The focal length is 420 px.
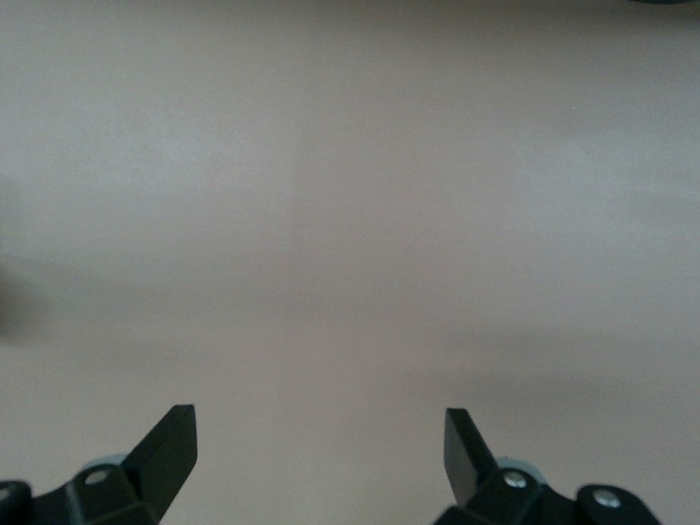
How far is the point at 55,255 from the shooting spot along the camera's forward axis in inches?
22.41

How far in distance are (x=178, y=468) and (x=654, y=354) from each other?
64.9 centimetres

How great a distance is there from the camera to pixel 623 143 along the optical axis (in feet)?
1.805

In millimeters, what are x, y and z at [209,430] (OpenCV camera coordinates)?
(-202, 234, 592)

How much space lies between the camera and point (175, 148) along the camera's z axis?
554 millimetres

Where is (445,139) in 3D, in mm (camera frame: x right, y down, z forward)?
(121, -163, 551)

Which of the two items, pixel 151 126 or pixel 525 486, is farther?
pixel 151 126

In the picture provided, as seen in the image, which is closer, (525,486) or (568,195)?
(525,486)

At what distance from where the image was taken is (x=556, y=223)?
561 millimetres

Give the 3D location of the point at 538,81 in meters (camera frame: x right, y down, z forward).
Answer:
(0.240, -0.236, 0.543)

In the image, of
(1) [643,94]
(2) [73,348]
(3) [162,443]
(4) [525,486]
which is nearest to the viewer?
(4) [525,486]

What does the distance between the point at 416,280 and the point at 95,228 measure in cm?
43.7

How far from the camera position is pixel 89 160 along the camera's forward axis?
557 millimetres

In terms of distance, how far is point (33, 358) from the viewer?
584 mm

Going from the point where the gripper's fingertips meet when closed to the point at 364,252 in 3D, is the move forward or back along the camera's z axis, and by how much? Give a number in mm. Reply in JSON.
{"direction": "forward", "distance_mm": 403}

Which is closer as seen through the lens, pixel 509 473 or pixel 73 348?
pixel 509 473

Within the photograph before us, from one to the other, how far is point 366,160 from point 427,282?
18.1 cm

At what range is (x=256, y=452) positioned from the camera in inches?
23.42

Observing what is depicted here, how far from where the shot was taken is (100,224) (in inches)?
22.24

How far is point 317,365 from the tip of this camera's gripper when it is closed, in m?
0.427

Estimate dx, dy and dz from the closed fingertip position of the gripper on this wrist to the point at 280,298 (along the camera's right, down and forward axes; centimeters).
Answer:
(-8.7, -1.4, 40.9)

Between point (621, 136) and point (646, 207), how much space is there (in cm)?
10.0

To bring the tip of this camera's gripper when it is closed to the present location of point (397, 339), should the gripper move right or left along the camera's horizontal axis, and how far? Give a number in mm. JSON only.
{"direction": "right", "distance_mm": 72}

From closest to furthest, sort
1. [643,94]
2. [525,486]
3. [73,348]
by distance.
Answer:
[525,486] → [643,94] → [73,348]

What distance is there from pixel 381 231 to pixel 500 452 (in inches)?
13.91

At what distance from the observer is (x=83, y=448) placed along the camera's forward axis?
59.6cm

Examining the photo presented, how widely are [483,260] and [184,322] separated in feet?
1.361
